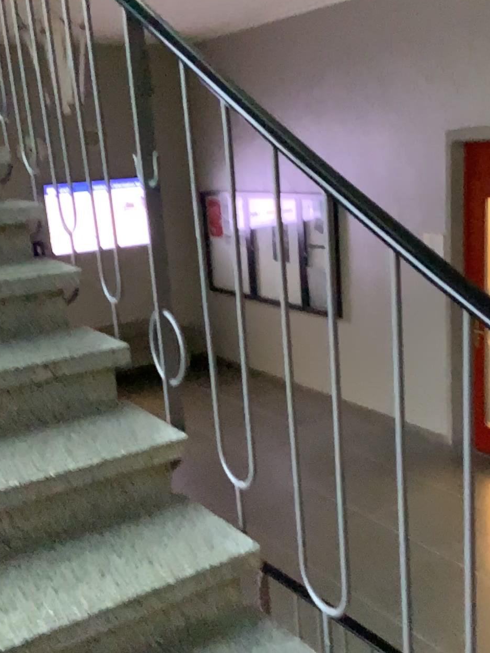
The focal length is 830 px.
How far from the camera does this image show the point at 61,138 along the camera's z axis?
2343 millimetres

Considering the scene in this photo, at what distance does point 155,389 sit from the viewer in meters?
2.15

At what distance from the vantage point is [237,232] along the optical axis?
1.58 meters

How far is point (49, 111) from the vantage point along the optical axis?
239 cm

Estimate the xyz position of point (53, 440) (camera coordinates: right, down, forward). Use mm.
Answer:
(-443, 264, 1932)

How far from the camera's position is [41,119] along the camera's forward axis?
241 centimetres

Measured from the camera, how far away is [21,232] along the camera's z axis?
2479 mm

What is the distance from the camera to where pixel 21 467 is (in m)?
1.77

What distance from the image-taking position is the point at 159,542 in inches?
68.6

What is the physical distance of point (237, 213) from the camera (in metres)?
1.57

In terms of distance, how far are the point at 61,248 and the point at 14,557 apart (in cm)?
79

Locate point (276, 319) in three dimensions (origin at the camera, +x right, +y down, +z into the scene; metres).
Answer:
(0.06, -0.01, 1.52)

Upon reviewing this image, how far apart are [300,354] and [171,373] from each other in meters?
0.53

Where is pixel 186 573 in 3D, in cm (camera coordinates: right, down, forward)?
(-11, 48, 159)
